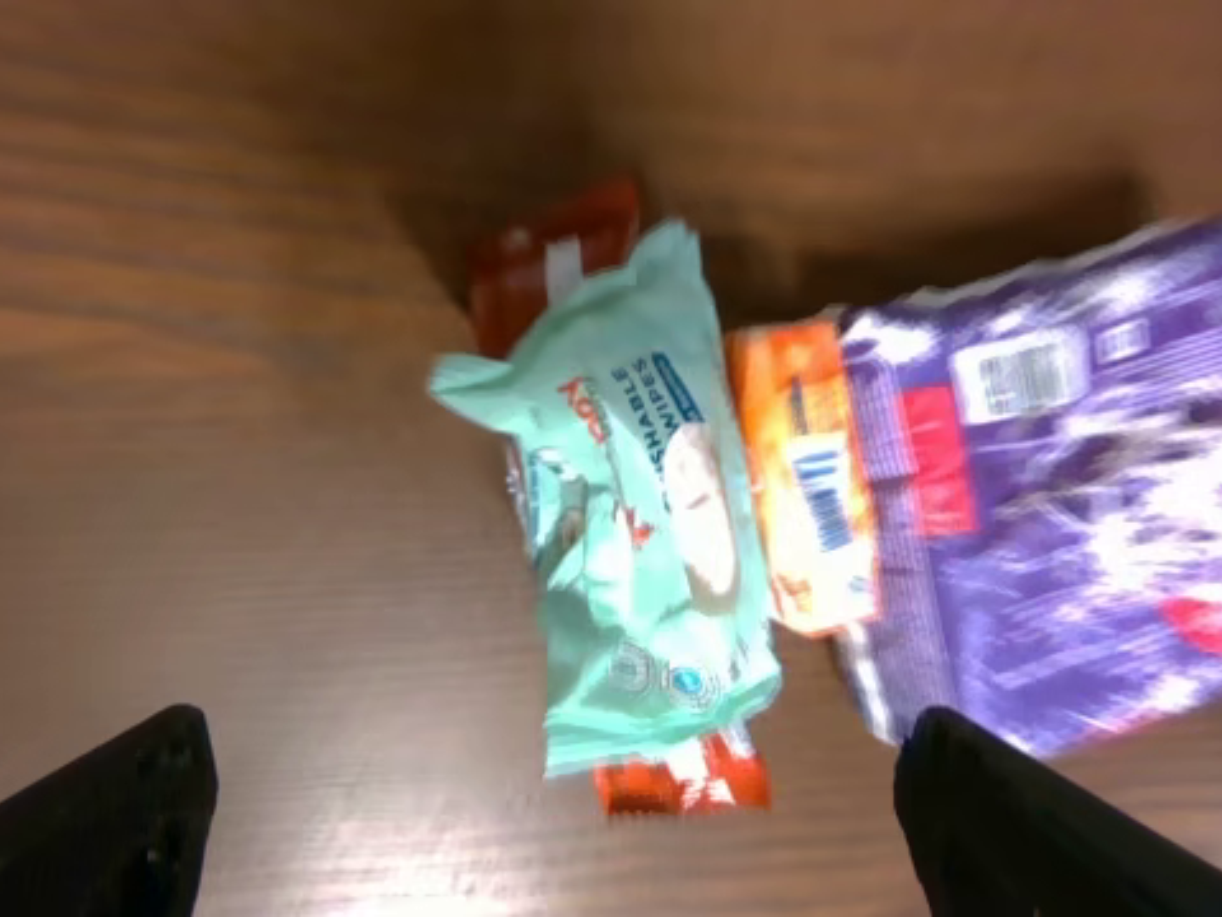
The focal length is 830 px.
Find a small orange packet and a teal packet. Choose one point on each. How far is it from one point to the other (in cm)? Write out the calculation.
Small orange packet: at (787, 378), depth ≈ 19.0 cm
Teal packet: at (607, 390), depth ≈ 17.0 cm
Offset across the image ≈ 4.3 cm
Depth offset = 19.0 - 17.0 = 2.0 cm
Total distance = √(offset across the image² + depth offset²) = √(4.3² + 2.0²) = 4.7 cm
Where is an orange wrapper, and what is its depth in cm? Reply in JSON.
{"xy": [574, 243], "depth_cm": 19.6}
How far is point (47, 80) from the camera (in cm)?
20.3
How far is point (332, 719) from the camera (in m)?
0.23
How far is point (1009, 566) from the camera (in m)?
0.20
